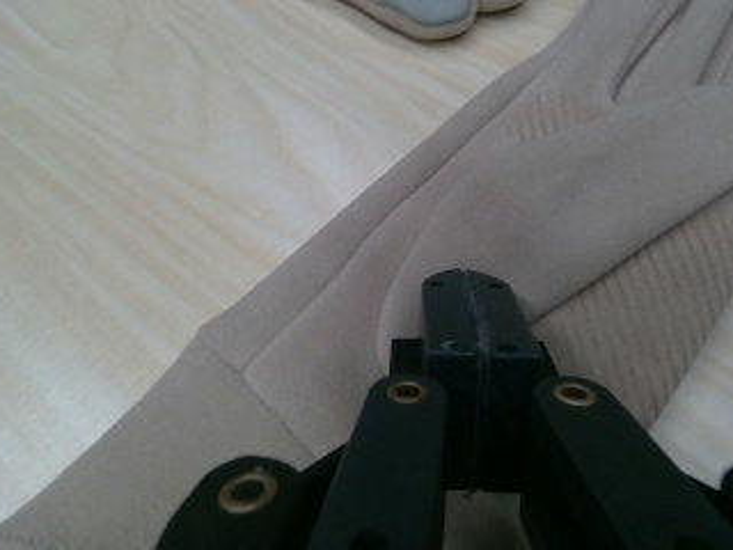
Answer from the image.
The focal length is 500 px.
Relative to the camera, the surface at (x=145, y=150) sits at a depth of 154 mm.
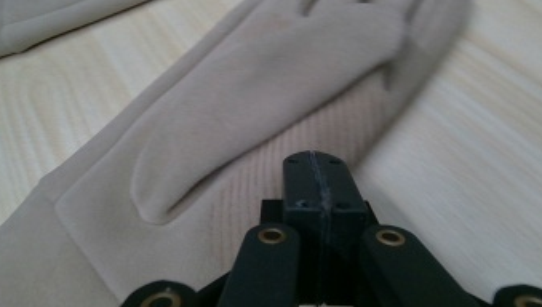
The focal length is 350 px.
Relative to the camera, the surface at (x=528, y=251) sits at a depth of 101 mm.
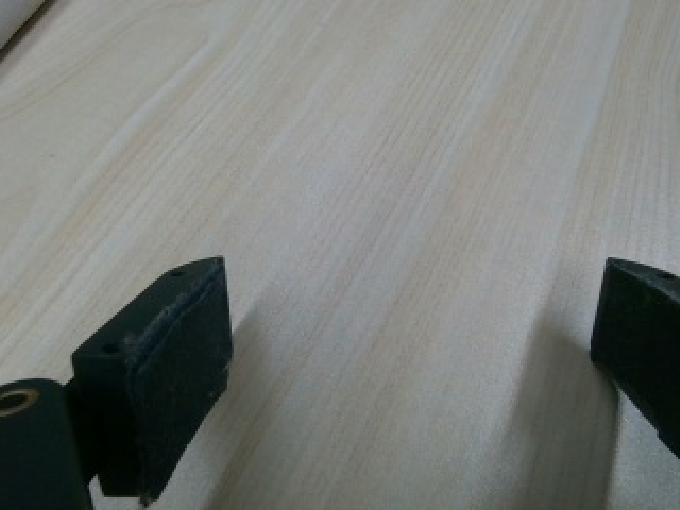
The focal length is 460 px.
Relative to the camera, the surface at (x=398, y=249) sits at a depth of 116 mm.
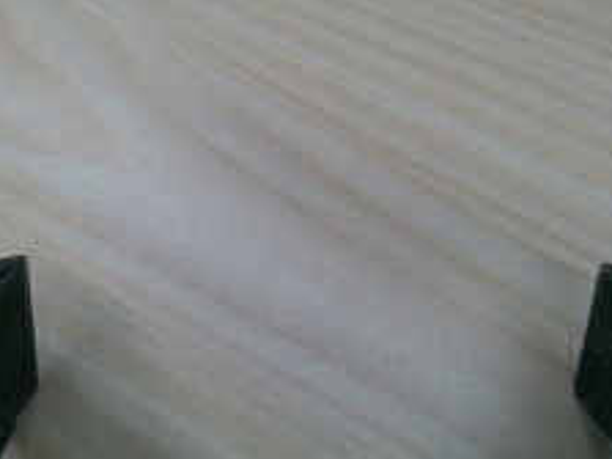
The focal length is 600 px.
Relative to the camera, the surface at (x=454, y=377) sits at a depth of 103 mm.
